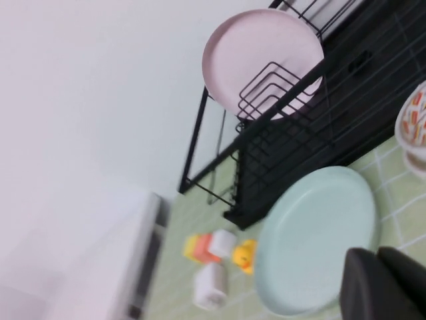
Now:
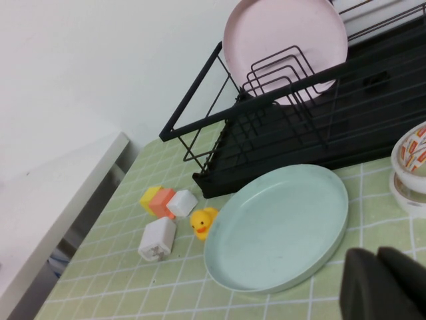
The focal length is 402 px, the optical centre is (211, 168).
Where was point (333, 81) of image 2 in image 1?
[321, 77]
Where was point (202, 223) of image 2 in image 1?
[244, 258]
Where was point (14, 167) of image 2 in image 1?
[68, 258]
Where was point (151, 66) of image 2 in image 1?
[153, 125]
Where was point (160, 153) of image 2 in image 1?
[190, 201]
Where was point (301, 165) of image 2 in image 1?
[317, 170]
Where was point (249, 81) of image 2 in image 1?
[243, 109]
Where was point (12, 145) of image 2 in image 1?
[60, 239]
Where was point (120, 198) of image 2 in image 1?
[167, 256]
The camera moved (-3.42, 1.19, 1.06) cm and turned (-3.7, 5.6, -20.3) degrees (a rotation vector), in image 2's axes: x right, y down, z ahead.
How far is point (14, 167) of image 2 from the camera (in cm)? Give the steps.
In image 1: (68, 258)
Lens distortion: small
Without the rotation = (68, 258) rotated by (3.7, -5.6, 20.3) degrees = (5, 171)
Parallax in x = 5 − 14 = -9 px, too small to triangulate
Depth ≈ 127.9 cm
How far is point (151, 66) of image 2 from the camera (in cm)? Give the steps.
In image 1: (153, 125)
Lens distortion: small
Without the rotation = (153, 125) rotated by (3.7, -5.6, 20.3) degrees = (136, 73)
Parallax in x = 136 − 151 = -15 px
Pixels from centre = 136 − 211 = -75 px
Depth = (focal length × move right − pixels from centre × move ahead) / parallax = (402 × (-3.42) − (-75) × 1.06) / (-15) = (-1374.84 − (-79.5)) / (-15) = -1295.34 / (-15) = 86.4 cm
